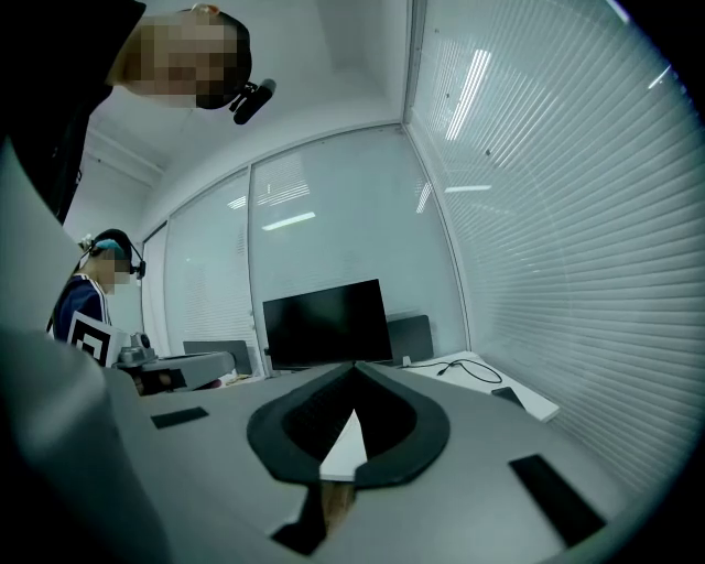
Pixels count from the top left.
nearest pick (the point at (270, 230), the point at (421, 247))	The point at (421, 247).
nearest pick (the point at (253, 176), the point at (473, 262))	The point at (473, 262).
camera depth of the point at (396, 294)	87.7 centimetres.
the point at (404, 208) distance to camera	90.6 centimetres.
